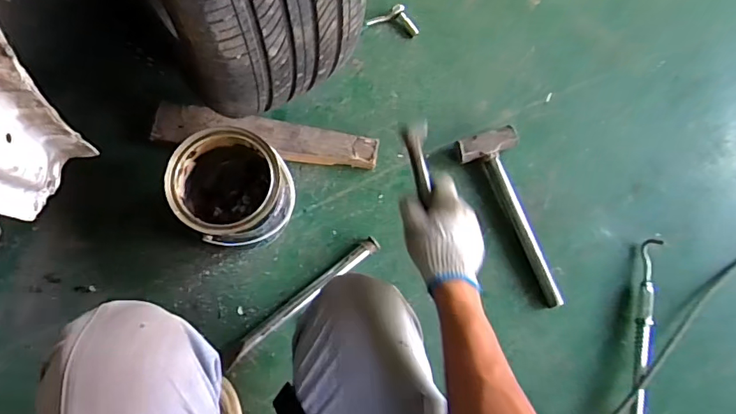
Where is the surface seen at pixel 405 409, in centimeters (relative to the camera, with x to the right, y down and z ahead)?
(3.8, 20.8, 50.4)

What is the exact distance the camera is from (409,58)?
3.022 ft

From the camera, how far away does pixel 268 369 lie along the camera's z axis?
2.567 feet

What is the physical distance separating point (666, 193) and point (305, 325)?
2.200ft

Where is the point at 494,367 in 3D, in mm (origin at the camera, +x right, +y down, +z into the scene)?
(120, 153, 467)

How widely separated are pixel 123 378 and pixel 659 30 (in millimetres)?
989

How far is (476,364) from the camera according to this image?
1.528 feet

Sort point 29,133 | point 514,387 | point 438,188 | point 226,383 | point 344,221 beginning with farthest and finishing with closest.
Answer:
point 344,221
point 226,383
point 438,188
point 514,387
point 29,133

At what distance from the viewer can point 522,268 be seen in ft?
2.718

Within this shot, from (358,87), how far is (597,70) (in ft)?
1.462

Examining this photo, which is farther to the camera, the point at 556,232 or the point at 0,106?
the point at 556,232

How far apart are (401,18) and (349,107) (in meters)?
0.196

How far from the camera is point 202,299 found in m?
0.810

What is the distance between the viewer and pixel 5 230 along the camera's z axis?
2.594 ft

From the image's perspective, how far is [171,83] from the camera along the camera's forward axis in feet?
2.718

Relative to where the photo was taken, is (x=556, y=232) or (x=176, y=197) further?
(x=556, y=232)

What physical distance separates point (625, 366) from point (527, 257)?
0.225m

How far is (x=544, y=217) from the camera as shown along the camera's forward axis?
33.61 inches

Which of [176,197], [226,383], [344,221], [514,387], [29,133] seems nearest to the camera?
[29,133]

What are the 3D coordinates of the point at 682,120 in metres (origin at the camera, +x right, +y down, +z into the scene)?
(0.566, -0.157, 0.886)

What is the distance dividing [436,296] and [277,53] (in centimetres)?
30.9

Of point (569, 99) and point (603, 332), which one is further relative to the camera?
point (569, 99)

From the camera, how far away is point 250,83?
558mm
